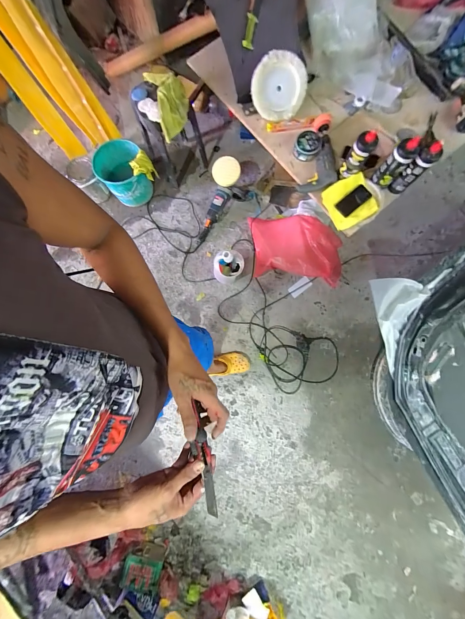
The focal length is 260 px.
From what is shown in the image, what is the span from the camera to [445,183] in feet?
5.485

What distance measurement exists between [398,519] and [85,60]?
293.6cm

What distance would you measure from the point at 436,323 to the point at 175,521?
1513 millimetres

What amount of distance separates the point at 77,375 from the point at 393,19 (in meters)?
2.265

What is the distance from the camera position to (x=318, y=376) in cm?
142.4

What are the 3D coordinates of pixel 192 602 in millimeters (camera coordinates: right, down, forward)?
(-189, 1401, 1227)

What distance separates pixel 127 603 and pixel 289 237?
75.00 inches

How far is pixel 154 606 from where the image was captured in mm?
1151

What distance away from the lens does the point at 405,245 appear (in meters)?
1.566

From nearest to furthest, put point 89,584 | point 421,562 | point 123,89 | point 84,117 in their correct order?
point 89,584, point 421,562, point 84,117, point 123,89

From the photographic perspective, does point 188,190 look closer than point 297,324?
No

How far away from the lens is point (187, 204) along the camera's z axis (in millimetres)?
1620

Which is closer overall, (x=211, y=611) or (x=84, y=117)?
(x=211, y=611)

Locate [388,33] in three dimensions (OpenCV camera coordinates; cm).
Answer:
(82.9, -146.9, 137.0)

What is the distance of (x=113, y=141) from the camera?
1.443m

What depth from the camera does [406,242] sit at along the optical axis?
1.569 metres

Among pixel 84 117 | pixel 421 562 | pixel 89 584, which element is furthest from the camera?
pixel 84 117

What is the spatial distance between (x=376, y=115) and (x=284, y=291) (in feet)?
3.190

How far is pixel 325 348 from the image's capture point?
1.456 m

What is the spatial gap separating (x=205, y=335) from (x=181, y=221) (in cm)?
101.8

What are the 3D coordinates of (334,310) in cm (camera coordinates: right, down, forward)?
(58.9, 0.6, 148.1)

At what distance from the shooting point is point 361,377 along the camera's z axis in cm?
139.4
